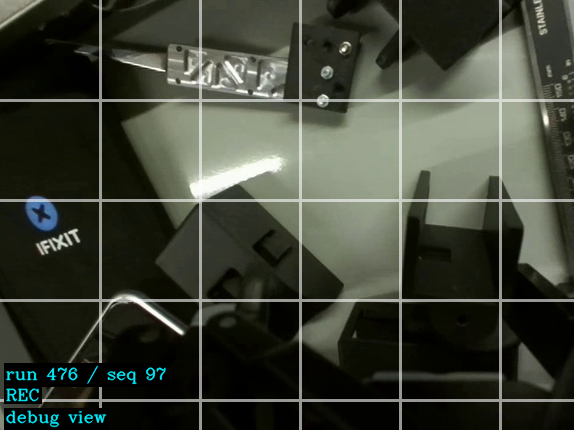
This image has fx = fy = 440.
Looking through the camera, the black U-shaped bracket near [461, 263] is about 18.0 cm away.
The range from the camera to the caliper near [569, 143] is 17.9 cm.
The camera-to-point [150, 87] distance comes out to 24.9 cm.
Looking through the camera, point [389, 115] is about 20.7 cm away.
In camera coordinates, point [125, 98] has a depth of 25.7 cm.
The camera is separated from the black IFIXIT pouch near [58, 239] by 26.1 cm.
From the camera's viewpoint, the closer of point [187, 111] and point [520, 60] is point [520, 60].
